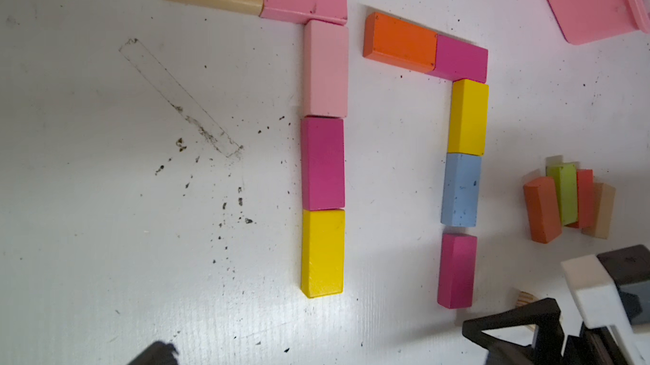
What gripper opening do I need for the magenta block at pixel (460, 245)? (in cm) Number only.
Answer:
3.1
Can I get the width of the orange block at pixel (399, 43)? (in cm) Number only.
Answer:
3.3
how long is the magenta block at pixel (460, 245) actually, not in the image
(in cm) Number only.
Answer:
6.1
